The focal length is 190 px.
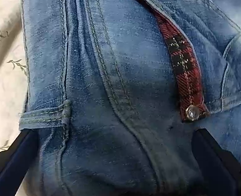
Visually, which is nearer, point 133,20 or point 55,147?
point 55,147

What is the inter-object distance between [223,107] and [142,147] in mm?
68

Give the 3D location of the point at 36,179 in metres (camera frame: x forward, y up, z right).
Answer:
(0.095, -0.048, -0.047)

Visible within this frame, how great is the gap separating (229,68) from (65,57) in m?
0.121

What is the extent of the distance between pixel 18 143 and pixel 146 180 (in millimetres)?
73

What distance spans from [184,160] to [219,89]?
5.5 centimetres

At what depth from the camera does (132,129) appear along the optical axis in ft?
0.341

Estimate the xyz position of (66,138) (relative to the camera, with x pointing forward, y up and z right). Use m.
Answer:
(0.099, -0.022, -0.029)

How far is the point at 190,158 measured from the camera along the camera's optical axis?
0.110 metres

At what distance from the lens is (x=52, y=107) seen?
0.101 metres

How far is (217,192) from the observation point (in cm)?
7.5

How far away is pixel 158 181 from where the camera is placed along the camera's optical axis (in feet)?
0.334

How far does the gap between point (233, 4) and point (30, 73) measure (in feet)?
0.646

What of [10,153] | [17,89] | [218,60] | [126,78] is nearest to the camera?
[10,153]

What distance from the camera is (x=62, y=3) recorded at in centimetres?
11.9

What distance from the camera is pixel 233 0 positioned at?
15.3 centimetres

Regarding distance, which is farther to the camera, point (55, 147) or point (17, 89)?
point (17, 89)

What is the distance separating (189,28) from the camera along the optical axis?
12.9 cm

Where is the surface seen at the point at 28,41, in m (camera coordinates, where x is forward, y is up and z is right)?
(0.116, 0.038, -0.064)

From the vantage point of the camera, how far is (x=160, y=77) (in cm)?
11.2

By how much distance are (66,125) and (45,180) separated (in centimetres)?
3.5

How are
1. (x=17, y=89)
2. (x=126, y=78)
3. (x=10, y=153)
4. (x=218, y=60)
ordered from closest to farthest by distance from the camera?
(x=10, y=153), (x=126, y=78), (x=218, y=60), (x=17, y=89)

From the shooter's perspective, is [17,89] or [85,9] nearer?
[85,9]
